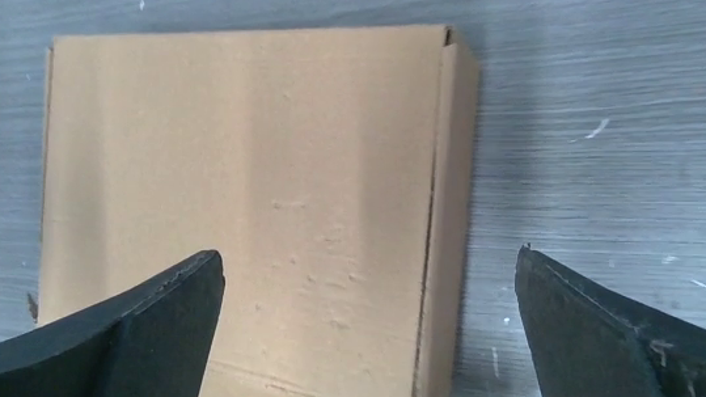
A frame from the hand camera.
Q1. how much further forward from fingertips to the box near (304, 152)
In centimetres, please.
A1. Close to 9.6 centimetres.

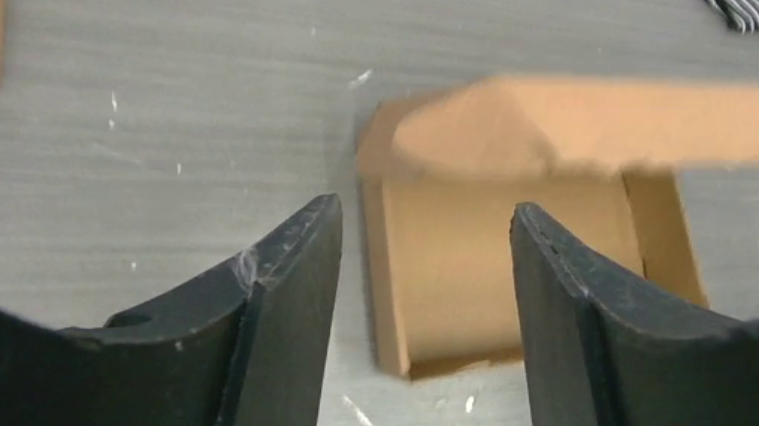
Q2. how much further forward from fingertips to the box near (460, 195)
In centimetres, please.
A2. Close to 19.5 centimetres.

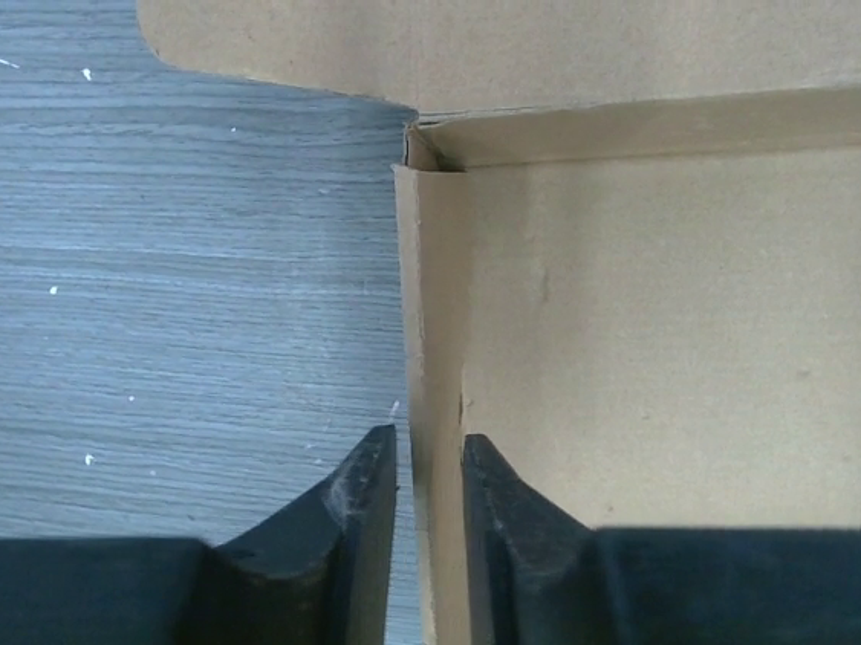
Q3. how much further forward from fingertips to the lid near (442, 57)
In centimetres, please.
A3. Close to 6.1 centimetres.

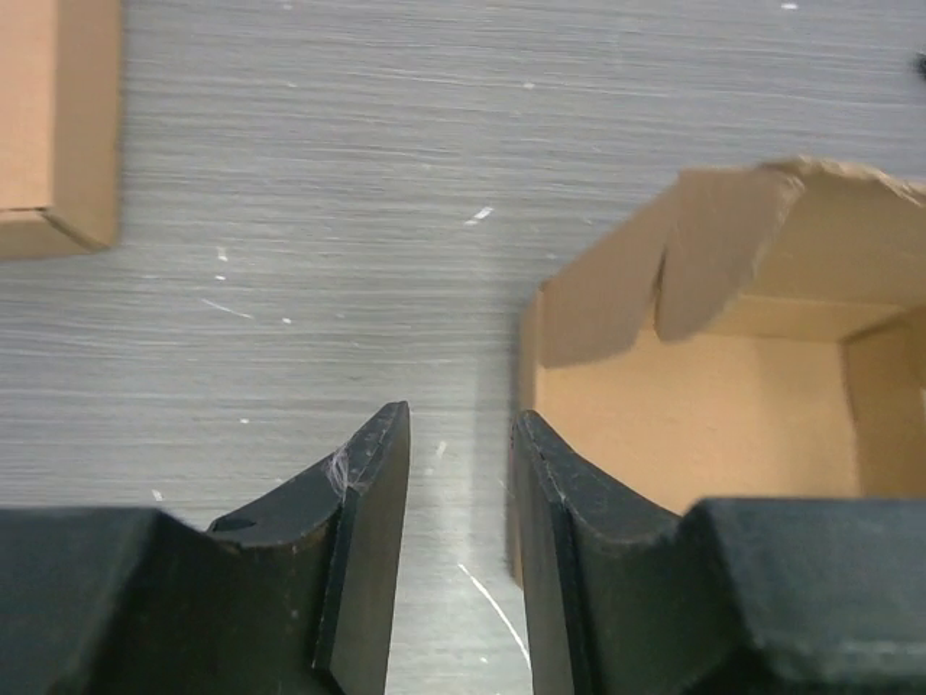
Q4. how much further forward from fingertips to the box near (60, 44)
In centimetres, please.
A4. Close to 29.6 centimetres.

